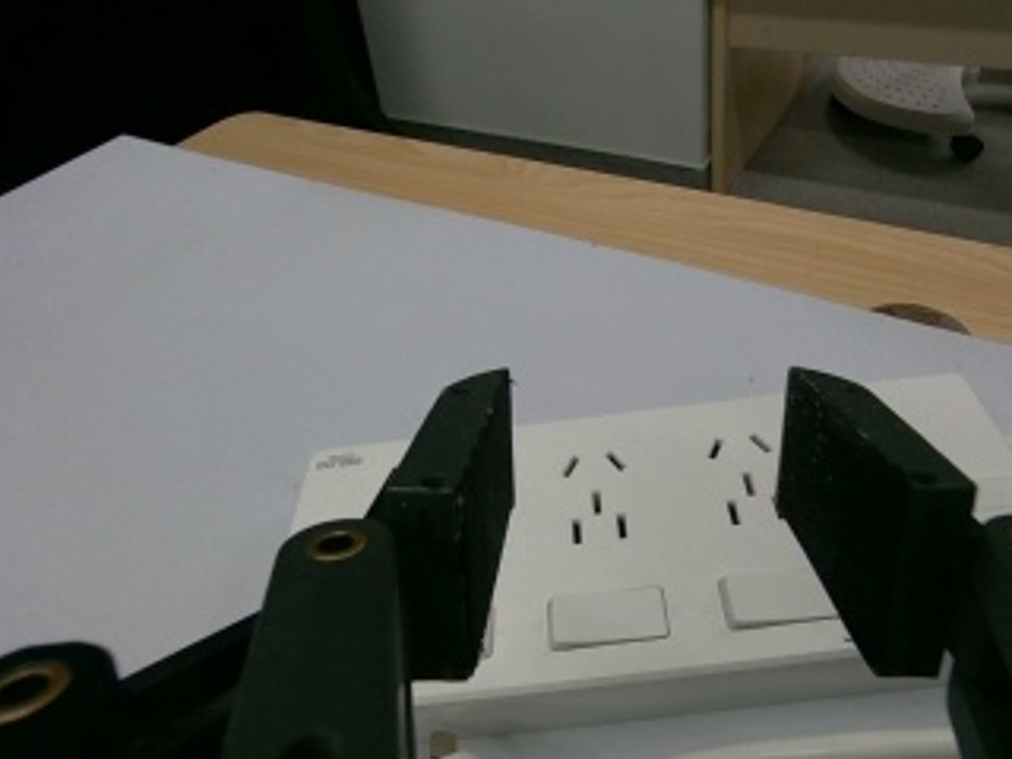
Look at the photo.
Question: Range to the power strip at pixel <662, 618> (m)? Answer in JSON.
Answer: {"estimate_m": 0.170}

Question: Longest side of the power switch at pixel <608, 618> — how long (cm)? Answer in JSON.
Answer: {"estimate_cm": 2.8}

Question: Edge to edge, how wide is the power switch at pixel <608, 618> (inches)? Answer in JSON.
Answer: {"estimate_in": 0.5}

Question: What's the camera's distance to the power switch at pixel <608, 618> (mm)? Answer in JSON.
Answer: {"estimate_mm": 172}

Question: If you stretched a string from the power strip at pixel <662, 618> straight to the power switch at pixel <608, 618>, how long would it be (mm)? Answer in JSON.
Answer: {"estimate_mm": 13}

